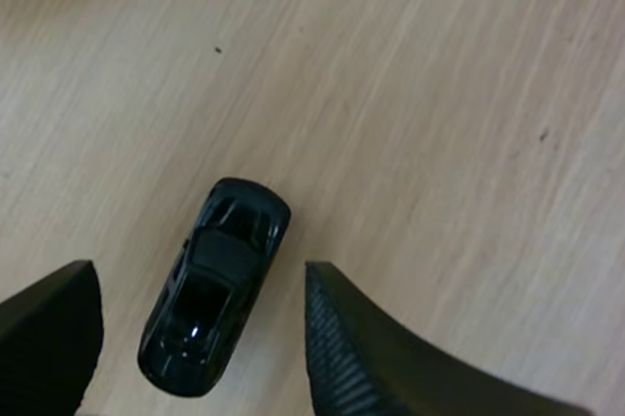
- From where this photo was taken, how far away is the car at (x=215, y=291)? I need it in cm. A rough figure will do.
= 15
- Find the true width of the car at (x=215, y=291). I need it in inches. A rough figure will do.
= 1
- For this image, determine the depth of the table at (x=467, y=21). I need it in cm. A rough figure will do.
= 17
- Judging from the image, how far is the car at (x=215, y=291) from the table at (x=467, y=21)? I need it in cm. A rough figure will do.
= 12
